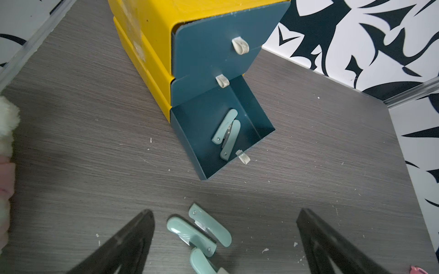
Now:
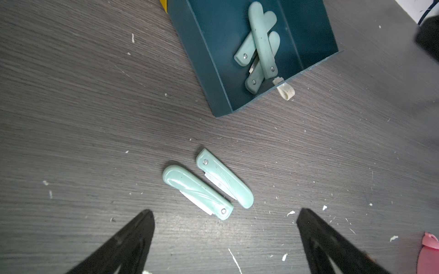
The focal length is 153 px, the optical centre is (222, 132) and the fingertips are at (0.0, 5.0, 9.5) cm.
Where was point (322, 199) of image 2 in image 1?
[292, 236]
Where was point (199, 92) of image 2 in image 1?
[190, 165]
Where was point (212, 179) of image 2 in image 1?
[200, 225]
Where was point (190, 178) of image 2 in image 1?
[185, 225]
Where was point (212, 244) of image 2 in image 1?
out of view
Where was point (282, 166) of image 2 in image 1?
[253, 211]
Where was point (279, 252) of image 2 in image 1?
out of view
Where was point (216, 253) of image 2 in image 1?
out of view
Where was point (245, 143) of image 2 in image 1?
[223, 196]
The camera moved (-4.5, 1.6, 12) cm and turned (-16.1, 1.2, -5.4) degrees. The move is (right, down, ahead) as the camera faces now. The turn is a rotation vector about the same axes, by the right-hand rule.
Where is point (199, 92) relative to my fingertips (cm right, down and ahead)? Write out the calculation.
In image 1: (190, 165)
Lens distortion: small, but non-square pixels can throw off triangulation
Estimated depth ≈ 19.9 cm
Right of the camera ≈ -3.0 cm
Down from the camera ≈ -4.8 cm
From the fingertips = (right, down, depth) - fingertips = (-3.0, -4.8, 19.9) - (0.0, 5.0, 9.5) = (-3.0, -9.8, 10.4) cm
If I closed now, would that point be between the fingertips? no
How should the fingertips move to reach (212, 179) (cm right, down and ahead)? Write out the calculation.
In image 1: (200, 225)
Lens distortion: small
Corrected for the turn = (200, 225) rotated by (16.1, -1.2, 5.4) degrees = (194, 172)
Parallax in x = 194 - 212 = -18 px
Pixels from centre = 194 - 222 = -28 px
Depth = (focal length × move right - pixels from centre × move ahead) / parallax = (153 × (-4.5) - (-28) × 12) / (-18) = (-688.5 - (-336)) / (-18) = -352.5 / (-18) = 19.6 cm
Right of the camera ≈ -1.3 cm
Down from the camera ≈ 5.6 cm
From the fingertips = (right, down, depth) - fingertips = (-1.3, 5.6, 19.6) - (0.0, 5.0, 9.5) = (-1.3, 0.6, 10.1) cm
If I closed now, would that point be between the fingertips? no
